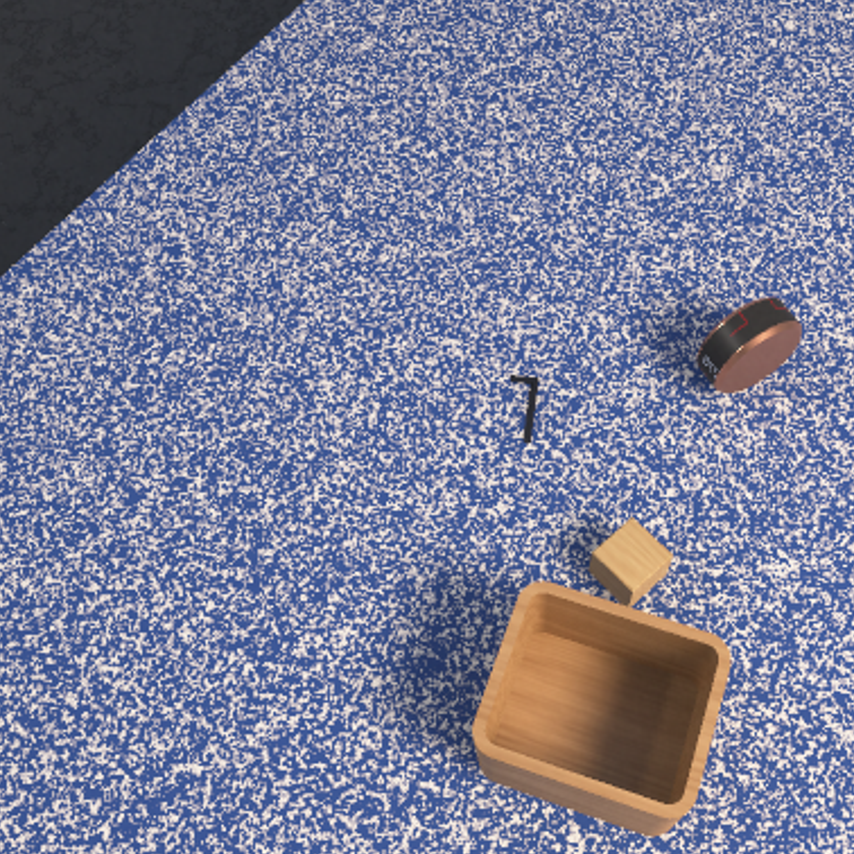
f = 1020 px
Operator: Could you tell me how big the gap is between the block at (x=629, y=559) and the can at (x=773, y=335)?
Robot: 0.14 meters
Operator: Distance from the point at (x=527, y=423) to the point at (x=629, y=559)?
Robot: 0.16 meters
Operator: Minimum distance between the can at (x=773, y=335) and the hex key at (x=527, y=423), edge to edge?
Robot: 0.13 meters
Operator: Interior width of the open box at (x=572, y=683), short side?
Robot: 0.11 meters
